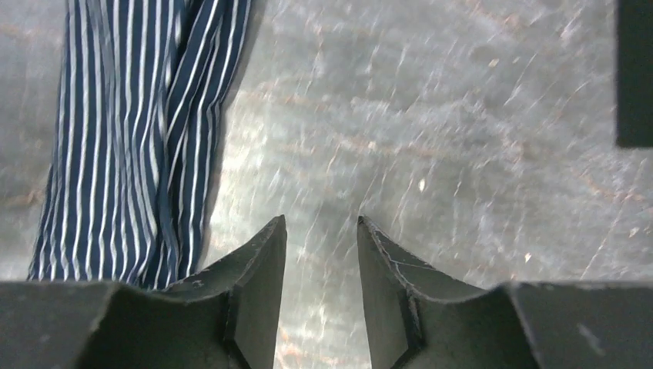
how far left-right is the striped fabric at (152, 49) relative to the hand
left: 8.8 centimetres
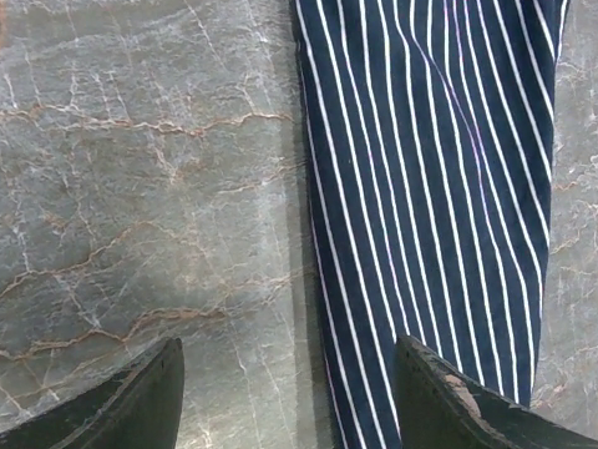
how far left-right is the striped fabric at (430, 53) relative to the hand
right: 4.9 centimetres
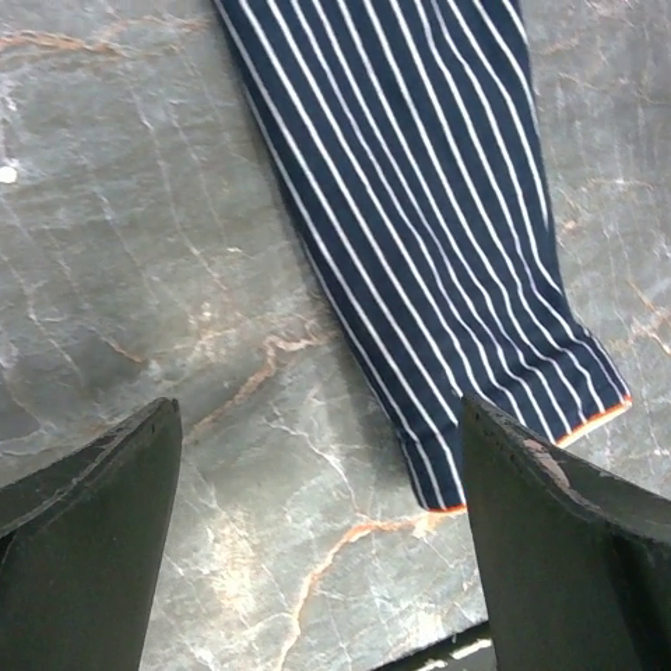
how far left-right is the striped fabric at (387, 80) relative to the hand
right: 2.2 centimetres
